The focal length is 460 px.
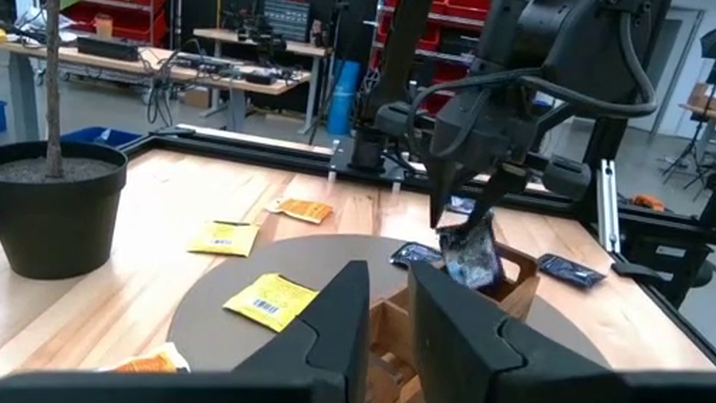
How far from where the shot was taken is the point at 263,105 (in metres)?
3.722

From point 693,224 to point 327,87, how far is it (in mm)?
3128

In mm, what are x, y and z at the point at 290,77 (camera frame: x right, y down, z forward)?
(-338, -618, 2281)

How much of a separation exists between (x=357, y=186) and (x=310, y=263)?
277 millimetres

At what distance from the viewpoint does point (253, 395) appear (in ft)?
0.110

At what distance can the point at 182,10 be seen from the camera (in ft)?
12.880

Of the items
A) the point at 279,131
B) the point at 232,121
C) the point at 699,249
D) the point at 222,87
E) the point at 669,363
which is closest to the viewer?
the point at 669,363

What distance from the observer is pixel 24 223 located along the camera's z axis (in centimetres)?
36.1

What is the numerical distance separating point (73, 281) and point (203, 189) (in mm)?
259

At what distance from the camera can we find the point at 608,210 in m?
0.694

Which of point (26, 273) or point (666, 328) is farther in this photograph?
point (666, 328)

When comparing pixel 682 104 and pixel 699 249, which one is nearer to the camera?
pixel 699 249

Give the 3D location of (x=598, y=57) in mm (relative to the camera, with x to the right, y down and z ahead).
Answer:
(148, -89, 286)

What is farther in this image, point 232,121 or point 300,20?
point 300,20

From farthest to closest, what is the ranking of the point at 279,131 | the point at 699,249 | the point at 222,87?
the point at 279,131
the point at 222,87
the point at 699,249

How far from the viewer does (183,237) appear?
0.504 meters

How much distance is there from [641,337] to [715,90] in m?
4.670

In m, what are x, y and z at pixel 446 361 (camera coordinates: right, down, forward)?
(0.015, 0.027, 0.077)

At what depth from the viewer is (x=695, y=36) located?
4.216 metres

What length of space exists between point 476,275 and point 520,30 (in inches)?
8.25

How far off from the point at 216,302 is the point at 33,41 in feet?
7.605

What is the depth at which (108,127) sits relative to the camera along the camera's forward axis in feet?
10.362

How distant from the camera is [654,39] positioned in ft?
2.176
